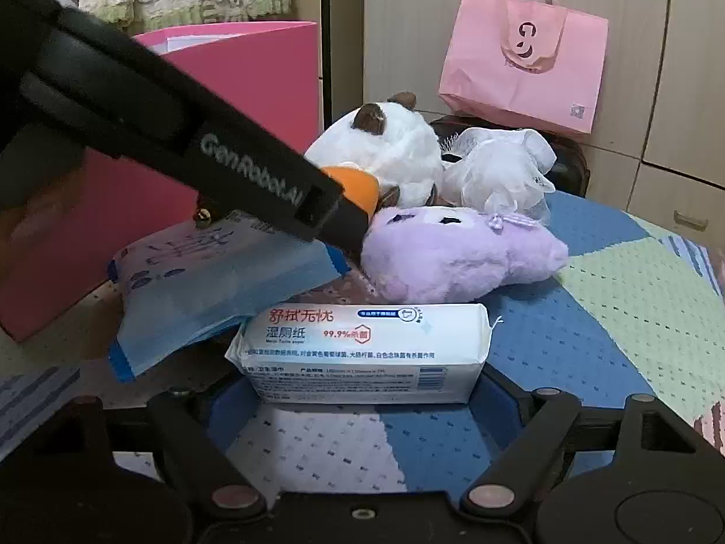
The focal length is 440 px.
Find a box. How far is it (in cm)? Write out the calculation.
Location: (299, 351)
Opposite edges: (226, 353), (488, 354)
Size in pixels = √((488 − 226)² + (354 − 353)²) = 262 px
Real size ≈ 7.7 cm
Distance = focal length × real size / size in pixels = 440 × 7.7 / 262 = 12.9 cm
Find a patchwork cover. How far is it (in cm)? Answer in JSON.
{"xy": [636, 317], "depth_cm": 19.8}
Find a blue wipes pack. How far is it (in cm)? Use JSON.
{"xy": [189, 283], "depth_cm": 13.7}
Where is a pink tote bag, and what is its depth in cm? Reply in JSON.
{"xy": [522, 62], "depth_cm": 73.9}
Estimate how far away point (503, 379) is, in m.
0.116
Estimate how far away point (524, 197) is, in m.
0.226
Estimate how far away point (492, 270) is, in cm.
16.8
